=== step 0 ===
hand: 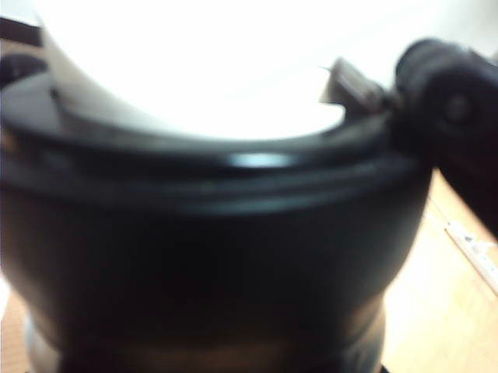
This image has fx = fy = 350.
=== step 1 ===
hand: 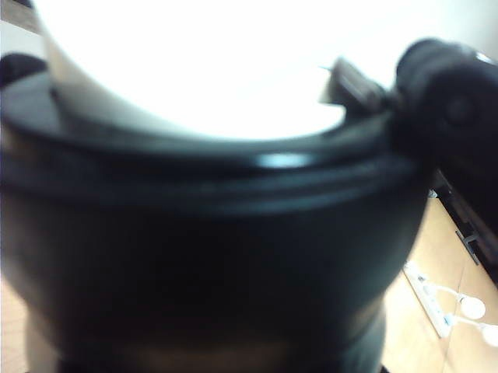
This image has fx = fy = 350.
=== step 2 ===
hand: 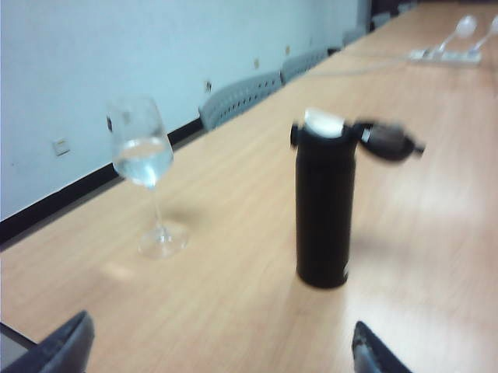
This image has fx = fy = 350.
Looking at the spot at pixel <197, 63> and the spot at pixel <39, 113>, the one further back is the spot at pixel <197, 63>.
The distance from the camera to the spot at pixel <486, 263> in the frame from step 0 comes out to 130.8 cm.
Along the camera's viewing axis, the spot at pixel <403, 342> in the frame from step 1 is 100.5 cm out.
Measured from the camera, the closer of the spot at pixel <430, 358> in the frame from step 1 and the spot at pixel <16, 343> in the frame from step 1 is the spot at pixel <16, 343> in the frame from step 1.
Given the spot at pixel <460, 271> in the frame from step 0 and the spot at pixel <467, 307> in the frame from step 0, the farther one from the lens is the spot at pixel <460, 271> in the frame from step 0.
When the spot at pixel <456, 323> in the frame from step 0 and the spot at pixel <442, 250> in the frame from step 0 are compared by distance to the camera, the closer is the spot at pixel <456, 323> in the frame from step 0.
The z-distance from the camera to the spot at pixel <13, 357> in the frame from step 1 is 27.3 cm.
